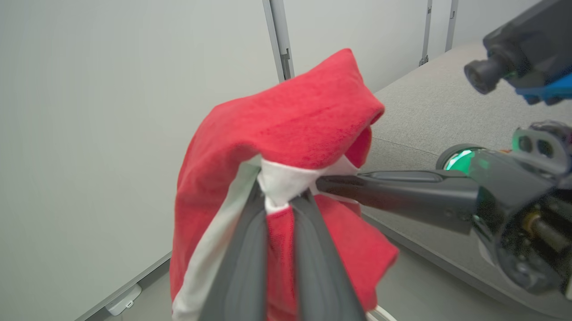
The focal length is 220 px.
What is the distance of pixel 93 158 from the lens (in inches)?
18.49

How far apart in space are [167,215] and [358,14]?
3.348 ft

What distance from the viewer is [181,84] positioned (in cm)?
54.7

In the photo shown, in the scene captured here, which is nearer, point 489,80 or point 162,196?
point 489,80

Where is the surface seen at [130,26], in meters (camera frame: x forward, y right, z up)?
(0.446, -0.331, 0.273)

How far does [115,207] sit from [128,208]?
28 mm

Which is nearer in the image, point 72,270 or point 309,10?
point 72,270

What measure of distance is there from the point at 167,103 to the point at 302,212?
57.4cm

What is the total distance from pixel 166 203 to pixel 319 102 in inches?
25.41

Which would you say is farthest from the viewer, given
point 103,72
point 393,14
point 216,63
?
point 393,14

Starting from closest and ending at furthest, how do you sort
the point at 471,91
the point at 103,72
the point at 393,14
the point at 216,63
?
the point at 103,72 → the point at 471,91 → the point at 216,63 → the point at 393,14

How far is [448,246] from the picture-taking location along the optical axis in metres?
0.42

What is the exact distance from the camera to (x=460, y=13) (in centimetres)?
110.2

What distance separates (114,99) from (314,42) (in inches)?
25.56

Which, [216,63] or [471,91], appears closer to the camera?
[471,91]

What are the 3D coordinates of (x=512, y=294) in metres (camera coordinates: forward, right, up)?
(0.354, 0.392, -0.244)

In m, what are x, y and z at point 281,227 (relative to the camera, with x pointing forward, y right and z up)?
(0.074, -0.002, -0.025)

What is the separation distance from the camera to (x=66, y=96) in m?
0.41

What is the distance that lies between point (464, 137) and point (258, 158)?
1.471 feet

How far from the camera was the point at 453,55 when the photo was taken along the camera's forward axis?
2.448 ft

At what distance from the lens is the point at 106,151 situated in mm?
482

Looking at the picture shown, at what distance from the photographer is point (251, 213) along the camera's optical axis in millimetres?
74

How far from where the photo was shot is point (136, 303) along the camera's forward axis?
2.041ft
